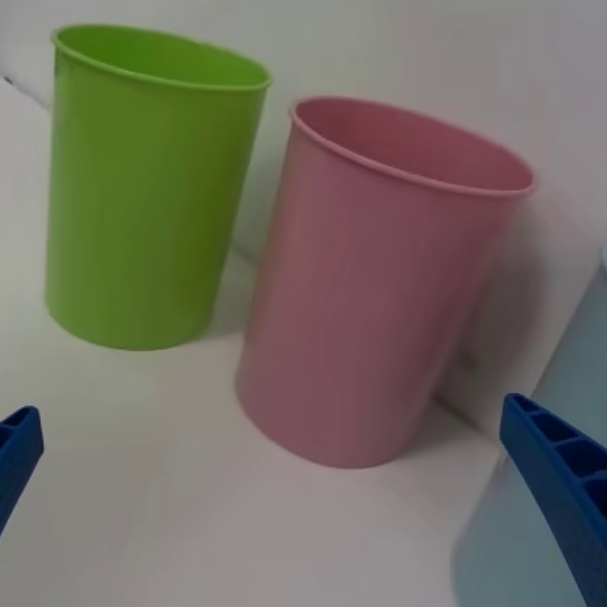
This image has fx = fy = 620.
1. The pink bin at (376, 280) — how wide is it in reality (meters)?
Something like 0.140 m.
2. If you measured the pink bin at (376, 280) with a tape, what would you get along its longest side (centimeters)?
My estimate is 26.7 cm.
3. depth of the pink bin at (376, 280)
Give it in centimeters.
36.1 cm or so.
